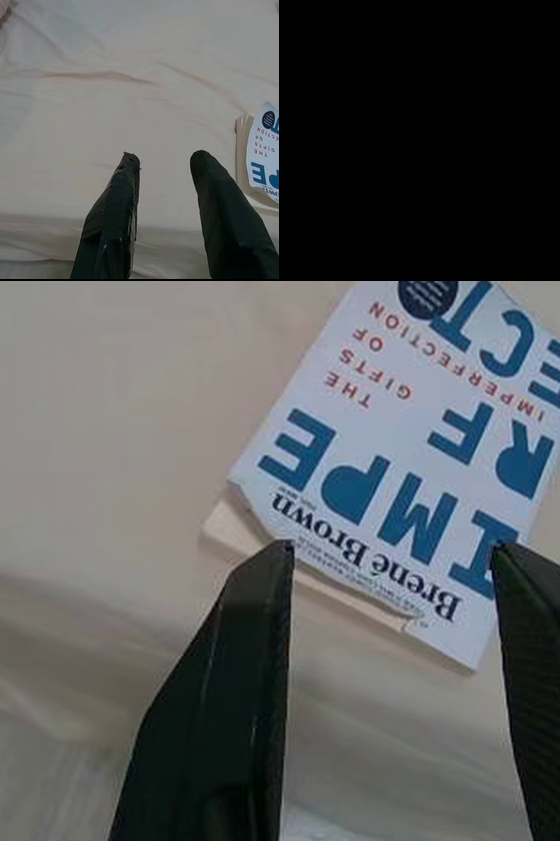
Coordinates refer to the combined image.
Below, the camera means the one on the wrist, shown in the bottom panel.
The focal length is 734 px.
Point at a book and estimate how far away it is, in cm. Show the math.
Pixel: (415, 439)
Edge pixels: (307, 355), (538, 506)
Span in the image = √((538 - 307)² + (506 - 355)²) = 276 px
Physical span ≈ 13.9 cm
Depth = focal length × physical span / span in the image = 734 × 13.9 / 276 = 37.0 cm
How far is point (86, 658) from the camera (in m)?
0.374
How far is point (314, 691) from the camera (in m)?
0.336
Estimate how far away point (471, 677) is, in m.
0.330
